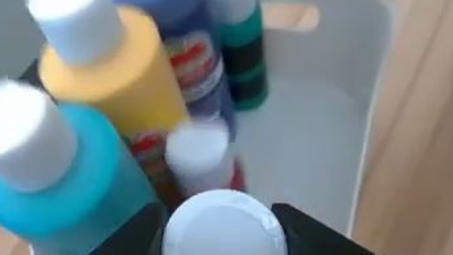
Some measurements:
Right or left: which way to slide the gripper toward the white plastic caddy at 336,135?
right
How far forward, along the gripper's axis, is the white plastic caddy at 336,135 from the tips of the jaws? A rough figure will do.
17 centimetres
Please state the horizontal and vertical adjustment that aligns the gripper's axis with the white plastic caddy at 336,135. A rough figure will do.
9 centimetres right, then 3 centimetres down
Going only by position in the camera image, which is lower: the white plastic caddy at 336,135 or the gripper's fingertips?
the gripper's fingertips
